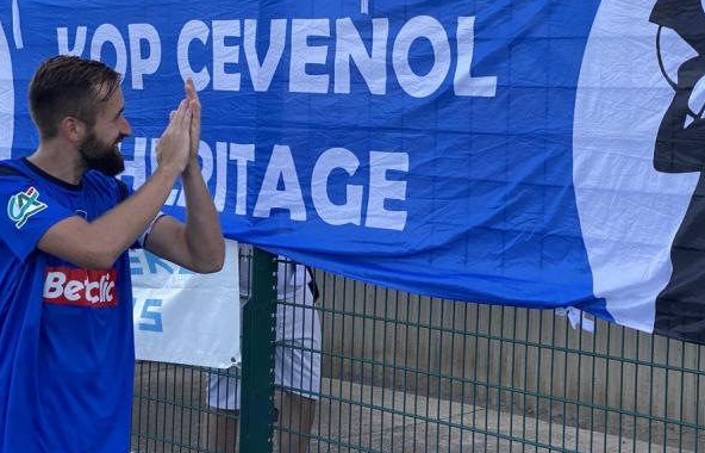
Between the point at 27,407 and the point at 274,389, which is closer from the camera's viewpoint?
the point at 27,407

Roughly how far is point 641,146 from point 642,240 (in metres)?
0.29

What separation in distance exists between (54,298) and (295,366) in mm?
1810

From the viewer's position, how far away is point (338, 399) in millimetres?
4935

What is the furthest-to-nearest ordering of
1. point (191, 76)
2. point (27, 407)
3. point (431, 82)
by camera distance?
point (191, 76), point (431, 82), point (27, 407)

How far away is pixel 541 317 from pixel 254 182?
4.11 ft

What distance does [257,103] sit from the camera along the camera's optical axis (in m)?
5.11

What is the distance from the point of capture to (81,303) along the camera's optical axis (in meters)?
3.63

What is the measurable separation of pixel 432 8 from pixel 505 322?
1696mm

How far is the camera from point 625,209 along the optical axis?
13.3ft

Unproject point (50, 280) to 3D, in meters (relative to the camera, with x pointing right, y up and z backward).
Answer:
(-0.85, -0.15, -3.59)

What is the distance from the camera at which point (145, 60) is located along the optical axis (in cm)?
554

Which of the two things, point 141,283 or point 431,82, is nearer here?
point 431,82

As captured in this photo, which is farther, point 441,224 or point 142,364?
point 142,364

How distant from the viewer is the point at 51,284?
3.59m

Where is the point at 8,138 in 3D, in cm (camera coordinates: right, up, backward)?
(-169, 43, -625)

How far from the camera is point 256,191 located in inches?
202

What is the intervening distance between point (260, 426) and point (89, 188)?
5.70 ft

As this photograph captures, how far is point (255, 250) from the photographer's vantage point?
519 cm

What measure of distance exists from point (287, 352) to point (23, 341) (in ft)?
6.06

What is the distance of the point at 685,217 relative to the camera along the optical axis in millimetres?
3909

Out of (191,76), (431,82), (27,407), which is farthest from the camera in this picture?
(191,76)

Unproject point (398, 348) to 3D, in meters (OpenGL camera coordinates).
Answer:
(0.20, -0.54, -5.64)
